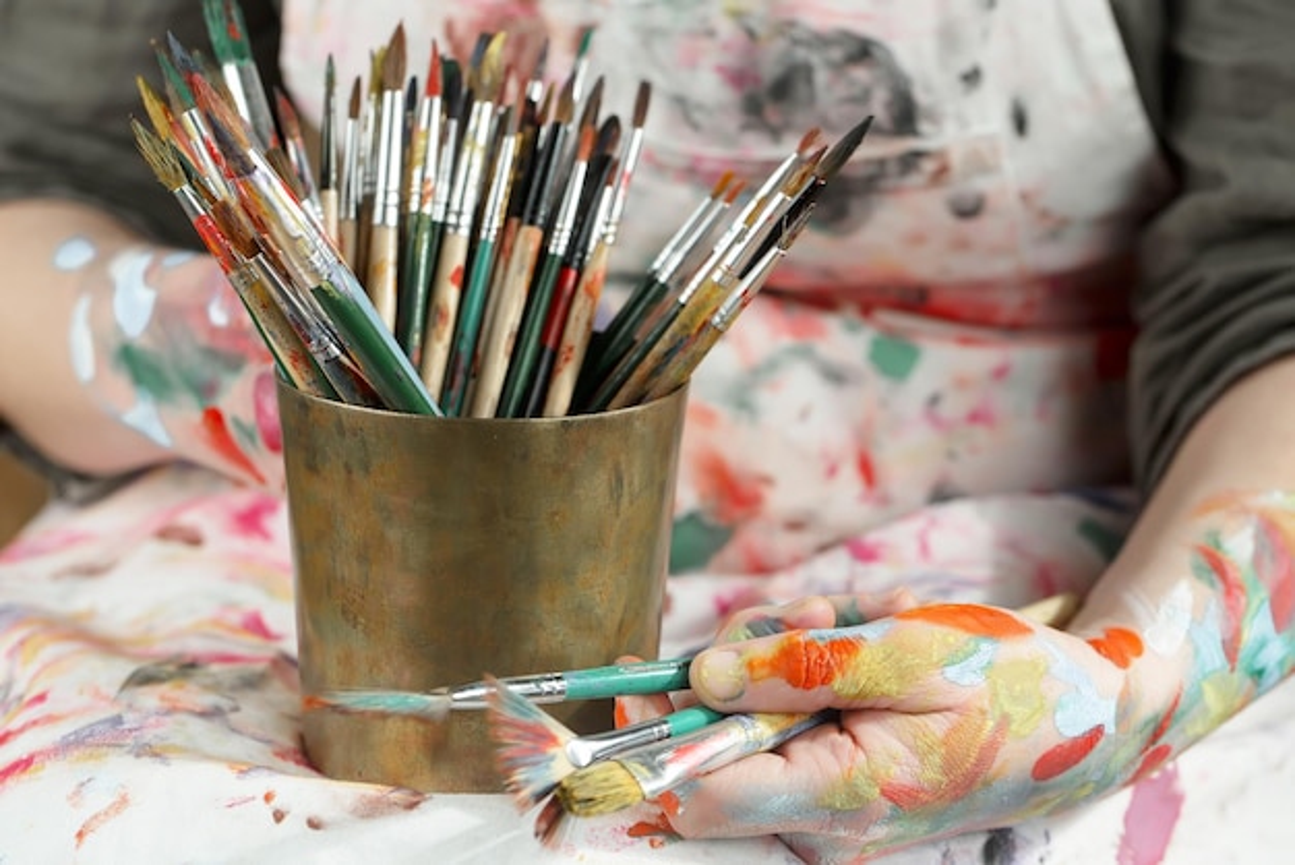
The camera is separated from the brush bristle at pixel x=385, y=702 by 536 mm.
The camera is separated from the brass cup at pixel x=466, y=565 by 545 mm.
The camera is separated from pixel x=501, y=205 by 565 mm.
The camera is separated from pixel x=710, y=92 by 722 mm.
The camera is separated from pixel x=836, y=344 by 749 mm.
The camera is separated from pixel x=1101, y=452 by 781 mm.
